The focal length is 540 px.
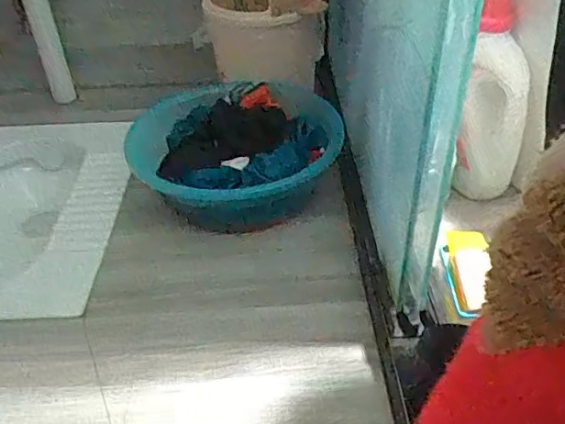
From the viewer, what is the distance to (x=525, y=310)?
263 millimetres

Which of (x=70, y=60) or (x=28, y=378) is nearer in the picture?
(x=28, y=378)

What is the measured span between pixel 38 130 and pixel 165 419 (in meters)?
0.75

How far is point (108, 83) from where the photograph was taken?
53.27 inches

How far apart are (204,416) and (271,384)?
85 mm

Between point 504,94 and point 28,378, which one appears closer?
point 28,378

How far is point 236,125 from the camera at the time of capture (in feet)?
3.12

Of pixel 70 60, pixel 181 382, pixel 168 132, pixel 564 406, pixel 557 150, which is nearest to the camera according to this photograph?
pixel 564 406

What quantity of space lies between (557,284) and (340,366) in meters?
0.43

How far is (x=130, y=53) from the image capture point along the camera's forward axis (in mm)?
1220

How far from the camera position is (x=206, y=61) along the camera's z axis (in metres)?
1.27

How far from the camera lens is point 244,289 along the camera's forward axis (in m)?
0.77

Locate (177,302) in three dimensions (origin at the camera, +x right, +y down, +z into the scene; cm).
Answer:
(-14.5, 12.5, 75.1)

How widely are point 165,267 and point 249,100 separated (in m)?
0.35

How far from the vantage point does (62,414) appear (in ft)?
2.05

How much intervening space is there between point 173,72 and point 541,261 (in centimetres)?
116.6

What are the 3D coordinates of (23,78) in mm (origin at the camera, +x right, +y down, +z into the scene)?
(-575, -296, 1204)

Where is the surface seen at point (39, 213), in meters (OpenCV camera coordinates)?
(-0.486, 0.003, 1.087)

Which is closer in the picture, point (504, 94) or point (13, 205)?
point (504, 94)

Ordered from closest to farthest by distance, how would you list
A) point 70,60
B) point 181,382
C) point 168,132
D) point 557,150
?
1. point 557,150
2. point 181,382
3. point 168,132
4. point 70,60

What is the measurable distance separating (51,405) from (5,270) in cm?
51.0

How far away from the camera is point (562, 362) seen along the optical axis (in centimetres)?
25.4

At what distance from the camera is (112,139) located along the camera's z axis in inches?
45.48
